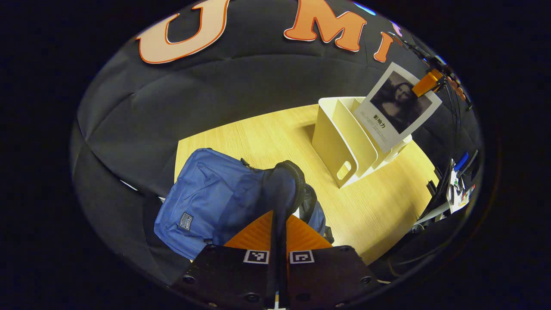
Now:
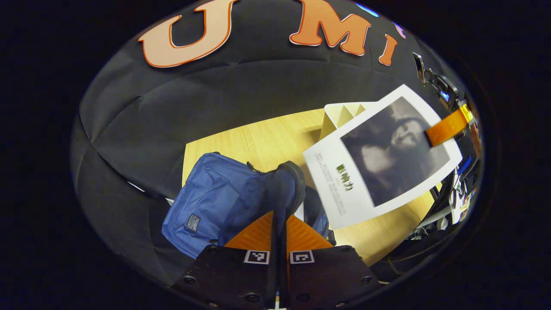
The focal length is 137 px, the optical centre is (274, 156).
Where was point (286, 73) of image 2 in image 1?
[280, 68]
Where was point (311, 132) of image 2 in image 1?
[305, 127]
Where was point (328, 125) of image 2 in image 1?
[323, 119]
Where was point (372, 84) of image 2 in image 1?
[366, 80]
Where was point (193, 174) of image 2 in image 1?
[185, 170]
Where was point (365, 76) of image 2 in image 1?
[359, 72]
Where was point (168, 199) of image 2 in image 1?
[160, 198]
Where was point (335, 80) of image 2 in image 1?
[329, 76]
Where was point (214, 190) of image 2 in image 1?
[207, 188]
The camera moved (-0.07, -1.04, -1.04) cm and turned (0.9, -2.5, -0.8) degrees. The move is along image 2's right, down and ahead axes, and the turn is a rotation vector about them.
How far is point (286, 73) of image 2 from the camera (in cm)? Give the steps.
In image 1: (280, 68)
Lens distortion: too large to triangulate
Depth by eye ~ 42.4 cm
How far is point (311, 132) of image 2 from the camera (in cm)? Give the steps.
In image 1: (305, 127)
Lens distortion: small
Without the rotation = (305, 127) rotated by (-0.9, 2.5, 0.8) degrees = (312, 129)
Parallax in y = 129 - 132 = -3 px, too small to triangulate
Depth by eye ~ 58.4 cm
